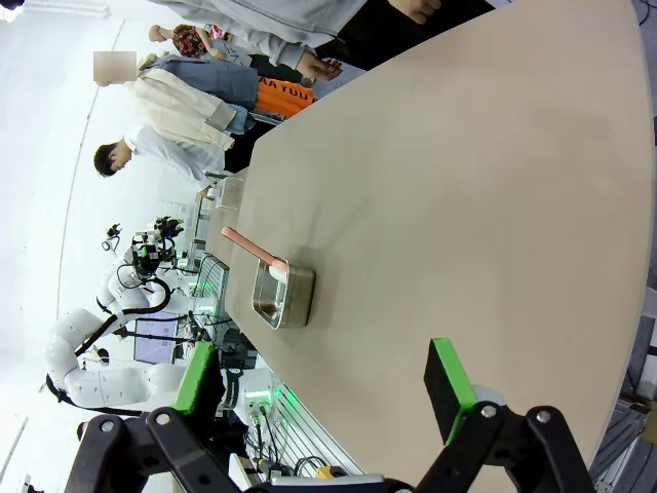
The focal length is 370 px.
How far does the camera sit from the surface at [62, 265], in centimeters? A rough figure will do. 432 centimeters
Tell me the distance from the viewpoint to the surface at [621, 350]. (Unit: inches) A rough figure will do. 8 inches
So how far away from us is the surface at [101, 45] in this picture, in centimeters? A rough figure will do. 404 centimeters
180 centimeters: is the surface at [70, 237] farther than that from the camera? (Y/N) Y
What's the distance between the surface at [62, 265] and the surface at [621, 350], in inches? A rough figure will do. 227 inches
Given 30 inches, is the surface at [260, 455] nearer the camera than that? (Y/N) N
